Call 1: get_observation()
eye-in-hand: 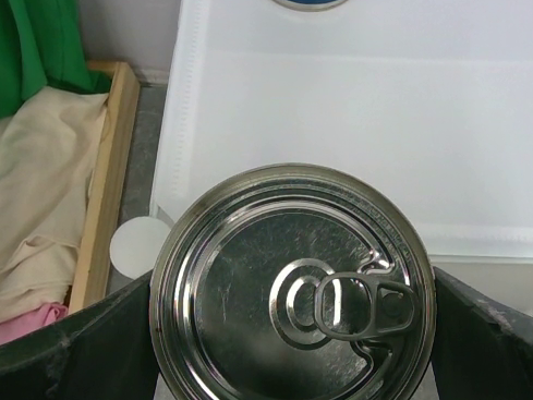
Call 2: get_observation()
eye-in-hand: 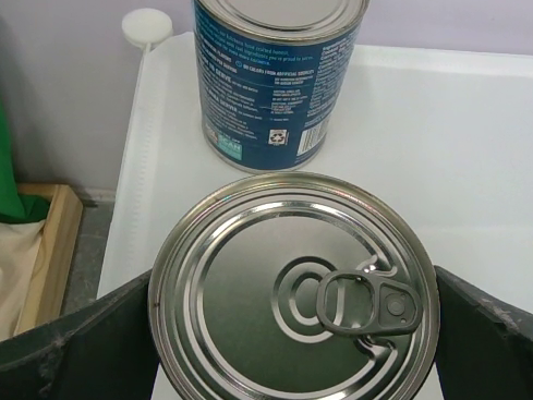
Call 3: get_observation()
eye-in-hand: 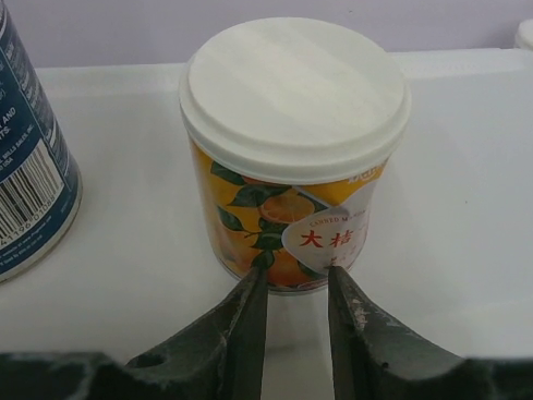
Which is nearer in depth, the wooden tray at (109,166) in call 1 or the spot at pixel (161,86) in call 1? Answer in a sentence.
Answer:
Depth-wise, of the wooden tray at (109,166) in call 1 and the spot at pixel (161,86) in call 1, the nearer is the wooden tray at (109,166) in call 1.
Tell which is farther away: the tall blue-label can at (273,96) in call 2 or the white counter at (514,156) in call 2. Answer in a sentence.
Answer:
Out of the tall blue-label can at (273,96) in call 2 and the white counter at (514,156) in call 2, the one further from the camera is the white counter.
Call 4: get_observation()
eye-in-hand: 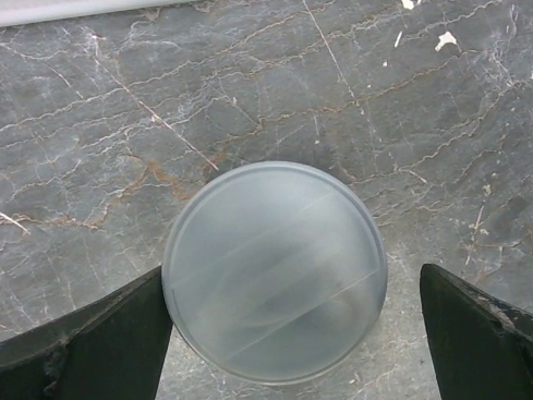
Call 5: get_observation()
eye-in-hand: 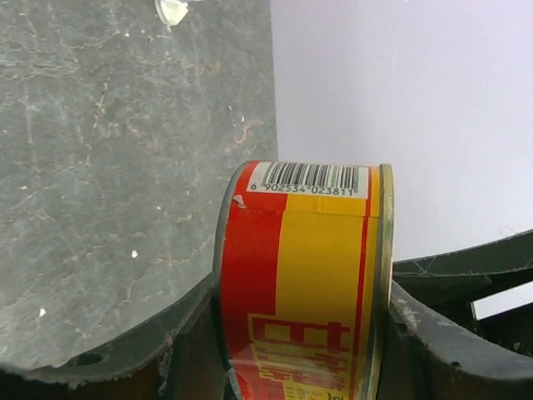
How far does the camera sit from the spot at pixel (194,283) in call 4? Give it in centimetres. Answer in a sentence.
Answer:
The spot at pixel (194,283) in call 4 is at a depth of 12.6 cm.
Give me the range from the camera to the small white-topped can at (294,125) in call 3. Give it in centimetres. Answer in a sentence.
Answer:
Relative to the camera, the small white-topped can at (294,125) in call 3 sits at a depth of 10.9 cm.
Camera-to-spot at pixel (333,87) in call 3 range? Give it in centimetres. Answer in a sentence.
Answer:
The estimated depth of the spot at pixel (333,87) in call 3 from the camera is 11.8 cm.
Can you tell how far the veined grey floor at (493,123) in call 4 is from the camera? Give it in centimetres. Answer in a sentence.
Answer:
The camera is separated from the veined grey floor at (493,123) in call 4 by 19.4 cm.
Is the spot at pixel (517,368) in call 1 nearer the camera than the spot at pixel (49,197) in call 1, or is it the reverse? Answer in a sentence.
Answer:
Between the spot at pixel (49,197) in call 1 and the spot at pixel (517,368) in call 1, the nearer to the camera turns out to be the spot at pixel (517,368) in call 1.
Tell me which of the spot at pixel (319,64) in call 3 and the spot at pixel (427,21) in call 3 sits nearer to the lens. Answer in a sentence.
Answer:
Between the spot at pixel (427,21) in call 3 and the spot at pixel (319,64) in call 3, the nearer to the camera turns out to be the spot at pixel (319,64) in call 3.
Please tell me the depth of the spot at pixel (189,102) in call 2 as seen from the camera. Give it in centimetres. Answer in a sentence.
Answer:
Along the camera's viewing axis, the spot at pixel (189,102) in call 2 is 29.5 cm out.
